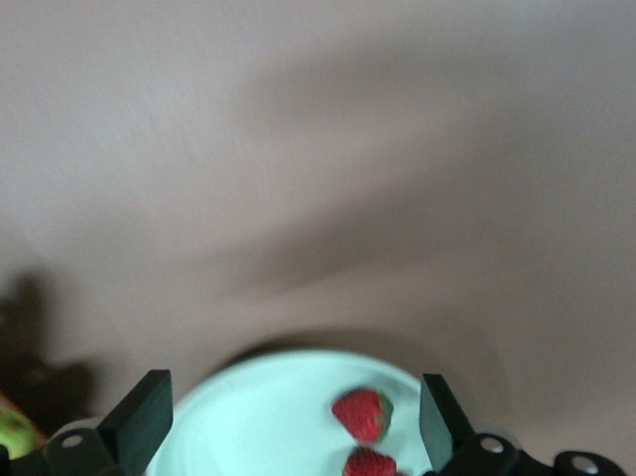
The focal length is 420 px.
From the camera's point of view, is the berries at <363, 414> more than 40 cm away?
no

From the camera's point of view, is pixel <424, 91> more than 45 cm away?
no

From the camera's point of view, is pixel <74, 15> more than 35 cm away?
no

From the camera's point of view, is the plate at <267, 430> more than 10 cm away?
yes

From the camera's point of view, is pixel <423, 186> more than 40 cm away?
no

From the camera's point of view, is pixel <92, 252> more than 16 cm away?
yes

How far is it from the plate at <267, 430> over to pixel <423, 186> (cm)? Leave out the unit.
18.6

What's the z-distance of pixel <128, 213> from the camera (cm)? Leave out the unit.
23.4

